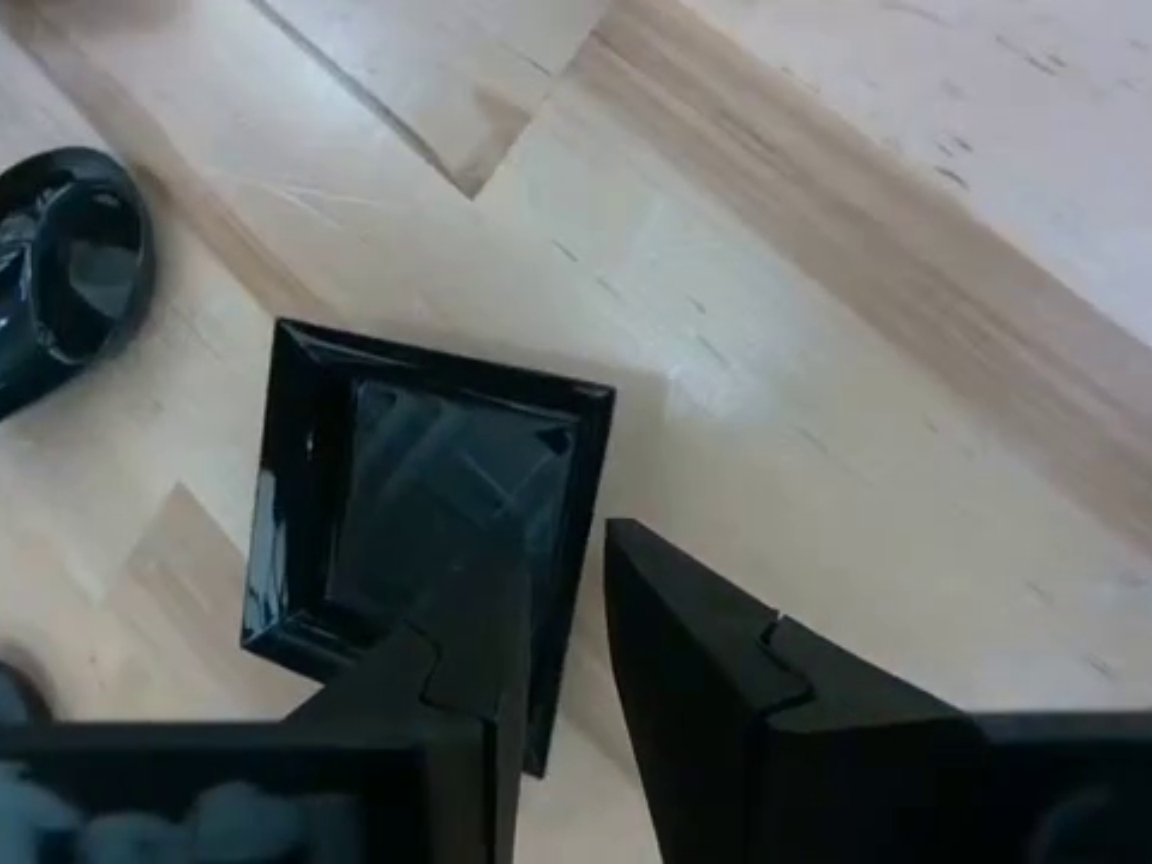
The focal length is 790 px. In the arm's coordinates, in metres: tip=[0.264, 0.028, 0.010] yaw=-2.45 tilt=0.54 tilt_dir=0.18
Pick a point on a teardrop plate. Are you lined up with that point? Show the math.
Teardrop plate: at (6, 303)
Where the gripper would land: (627, 531)
Offset right in the image: about -0.132 m
Offset up in the image: about 0.038 m
Image right, in the arm's axes = (cos(yaw), sin(yaw)) = (cos(-2.45), sin(-2.45)) = (-0.770, -0.638)
Image up, in the arm's axes = (-sin(yaw), cos(yaw)) = (0.638, -0.770)
Move = offset right * image right + offset up * image up = -0.132 * (-0.770, -0.638) + 0.038 * (0.638, -0.770) = (0.126, 0.055) m
New position = tip + move = (0.264, 0.028) + (0.126, 0.055) = (0.390, 0.083) m
Length of the move = sqrt(0.126^2 + 0.055^2) = 0.137 m
Lined up (within 0.02 m)? 0.137 >= 0.02, so no
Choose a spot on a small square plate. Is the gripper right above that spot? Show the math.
Small square plate: at (416, 502)
Where the gripper would land: (627, 531)
Offset right in the image: about -0.039 m
Offset up in the image: about 0.001 m
Image right, in the arm's axes = (cos(yaw), sin(yaw)) = (cos(-2.45), sin(-2.45)) = (-0.770, -0.638)
Image up, in the arm's axes = (-sin(yaw), cos(yaw)) = (0.638, -0.770)
Move = offset right * image right + offset up * image up = -0.039 * (-0.770, -0.638) + 0.001 * (0.638, -0.770) = (0.031, 0.024) m
New position = tip + move = (0.264, 0.028) + (0.031, 0.024) = (0.295, 0.052) m
Length of the move = sqrt(0.031^2 + 0.024^2) = 0.039 m
Lined up (within 0.02 m)? 0.039 >= 0.02, so no
